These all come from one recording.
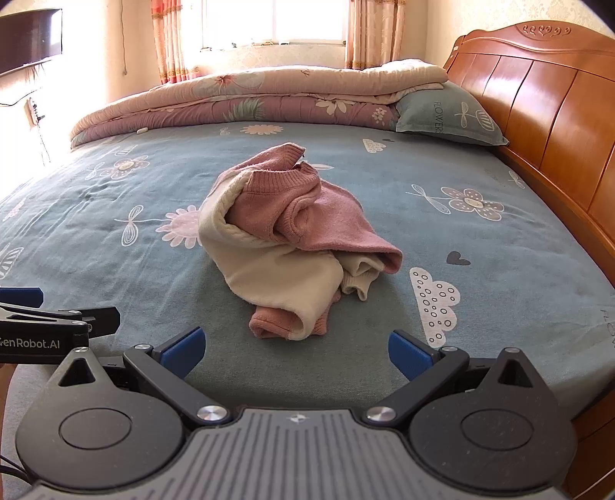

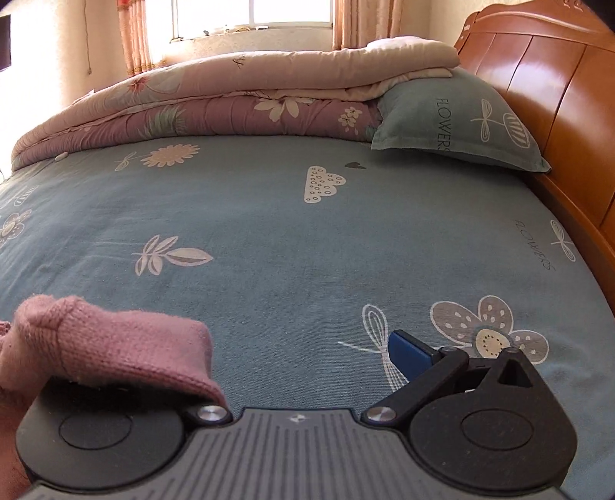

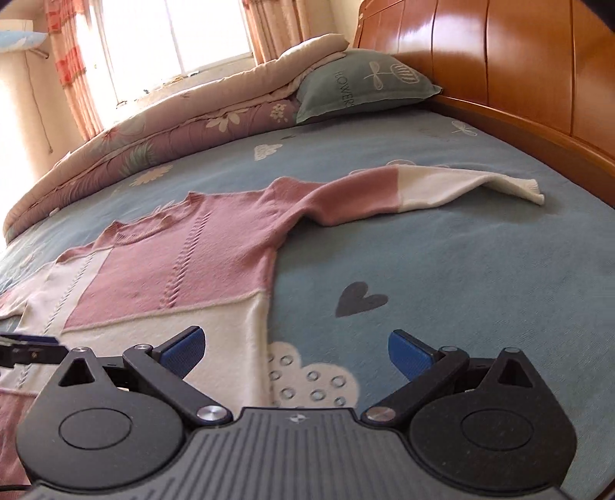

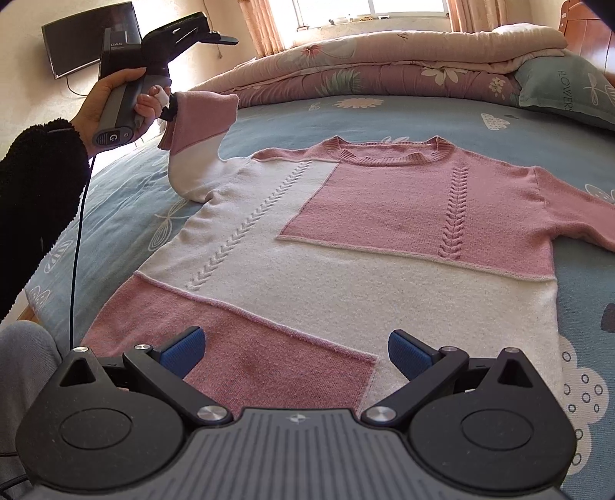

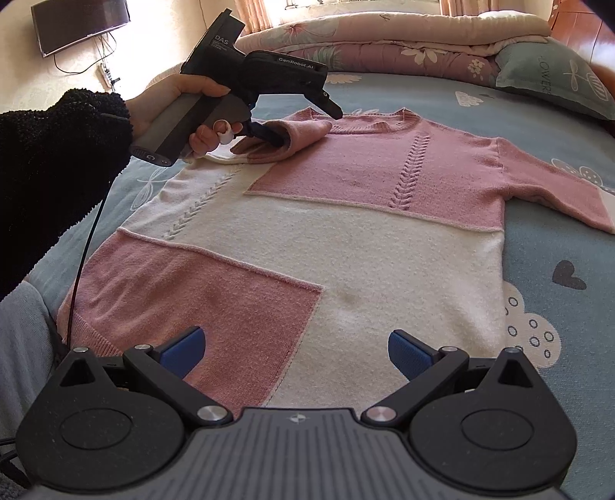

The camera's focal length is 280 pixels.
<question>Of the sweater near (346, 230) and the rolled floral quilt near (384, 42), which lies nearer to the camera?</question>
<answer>the sweater</answer>
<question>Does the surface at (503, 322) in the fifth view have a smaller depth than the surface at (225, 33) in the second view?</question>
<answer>yes</answer>
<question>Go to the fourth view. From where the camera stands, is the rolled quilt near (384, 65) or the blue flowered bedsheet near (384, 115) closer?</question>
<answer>the blue flowered bedsheet</answer>
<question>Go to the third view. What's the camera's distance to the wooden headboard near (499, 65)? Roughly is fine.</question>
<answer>39 cm</answer>
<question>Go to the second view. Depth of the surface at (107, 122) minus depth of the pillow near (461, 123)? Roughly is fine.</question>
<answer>23 cm</answer>
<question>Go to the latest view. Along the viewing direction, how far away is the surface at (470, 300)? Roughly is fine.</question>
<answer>18 cm</answer>
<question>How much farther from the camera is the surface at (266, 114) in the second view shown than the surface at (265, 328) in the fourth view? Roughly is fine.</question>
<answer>43 cm</answer>
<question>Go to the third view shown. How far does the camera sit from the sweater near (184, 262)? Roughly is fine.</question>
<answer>32 cm</answer>
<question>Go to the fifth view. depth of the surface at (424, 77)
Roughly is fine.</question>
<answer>68 cm</answer>
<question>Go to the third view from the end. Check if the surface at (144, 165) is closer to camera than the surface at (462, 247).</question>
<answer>no</answer>
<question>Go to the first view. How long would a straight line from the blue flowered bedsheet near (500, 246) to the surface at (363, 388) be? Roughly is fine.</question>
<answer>37 cm</answer>
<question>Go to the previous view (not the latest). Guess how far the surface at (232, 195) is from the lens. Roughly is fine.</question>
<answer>41 cm</answer>
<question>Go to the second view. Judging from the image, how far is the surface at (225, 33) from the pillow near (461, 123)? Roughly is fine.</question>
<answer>216 cm</answer>
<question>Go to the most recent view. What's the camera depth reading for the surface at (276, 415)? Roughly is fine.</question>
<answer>6 cm</answer>
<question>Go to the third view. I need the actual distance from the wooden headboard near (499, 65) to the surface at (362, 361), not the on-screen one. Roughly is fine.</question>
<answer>67 cm</answer>
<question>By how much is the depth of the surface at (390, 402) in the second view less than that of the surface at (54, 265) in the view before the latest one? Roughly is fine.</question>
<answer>38 cm</answer>
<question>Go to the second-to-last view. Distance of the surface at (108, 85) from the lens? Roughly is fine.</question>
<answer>21 cm</answer>
